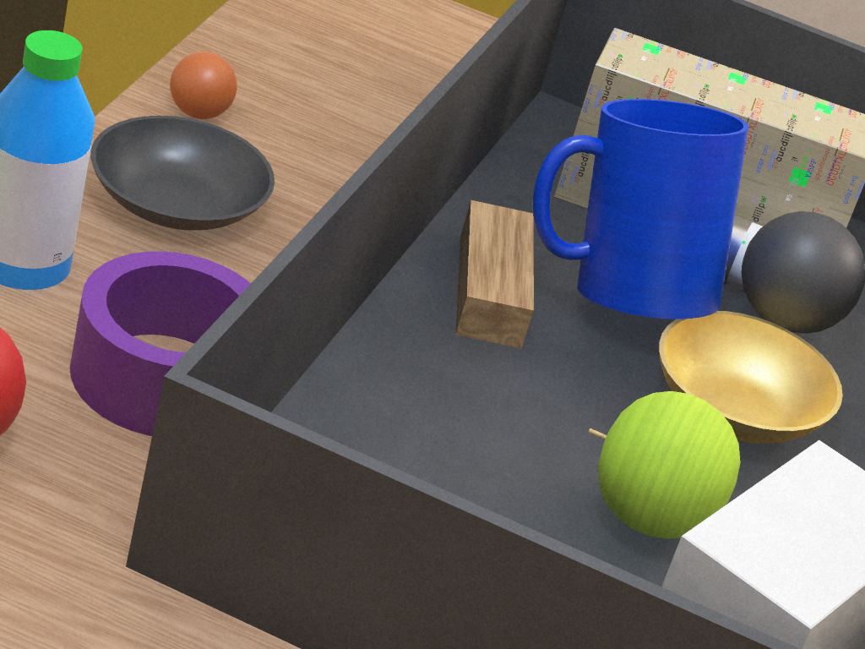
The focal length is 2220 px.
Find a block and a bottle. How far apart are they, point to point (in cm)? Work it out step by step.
Block: at (496, 275), depth ≈ 130.4 cm
Bottle: at (42, 162), depth ≈ 119.2 cm
Gap across the image ≈ 25.3 cm
Depth gap = 130.4 - 119.2 = 11.2 cm
Straight-line distance = √(gap across the image² + depth gap²) = √(25.3² + 11.2²) = 27.7 cm
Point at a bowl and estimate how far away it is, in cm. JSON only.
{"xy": [751, 374], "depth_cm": 132.2}
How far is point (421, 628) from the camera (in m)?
1.030
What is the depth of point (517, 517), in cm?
117.6
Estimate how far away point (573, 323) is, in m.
1.333
